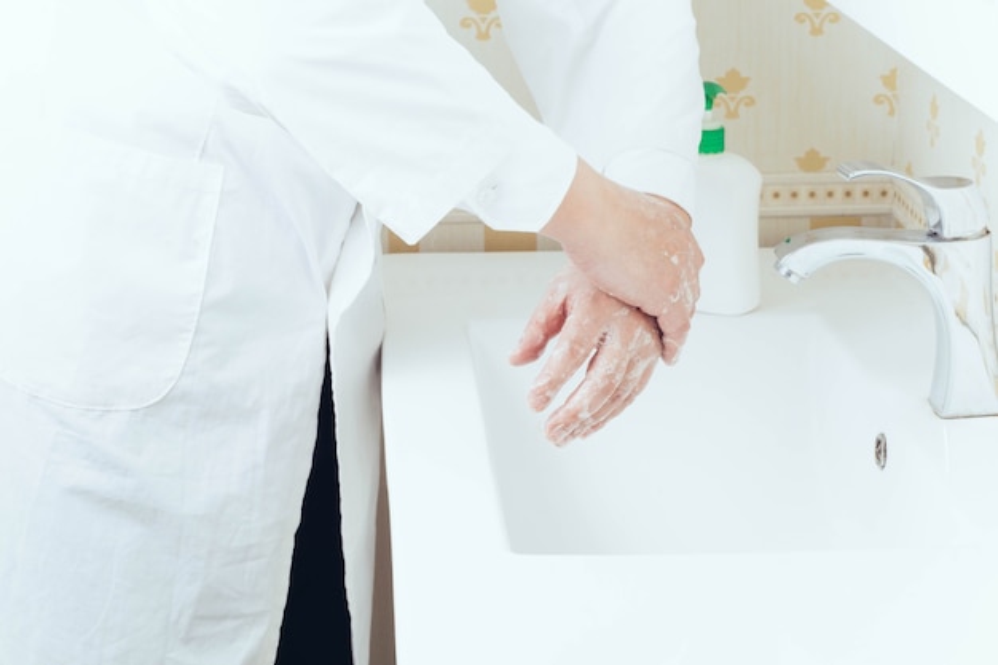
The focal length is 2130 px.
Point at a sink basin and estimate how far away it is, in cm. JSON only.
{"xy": [737, 442], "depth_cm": 165.2}
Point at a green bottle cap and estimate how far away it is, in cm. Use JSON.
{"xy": [708, 123], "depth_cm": 168.2}
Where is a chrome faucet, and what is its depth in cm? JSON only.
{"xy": [935, 270], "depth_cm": 141.0}
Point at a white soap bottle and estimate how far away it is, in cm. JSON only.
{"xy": [726, 220], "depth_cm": 166.9}
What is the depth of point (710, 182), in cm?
167.0
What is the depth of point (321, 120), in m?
1.289
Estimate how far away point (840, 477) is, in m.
1.560
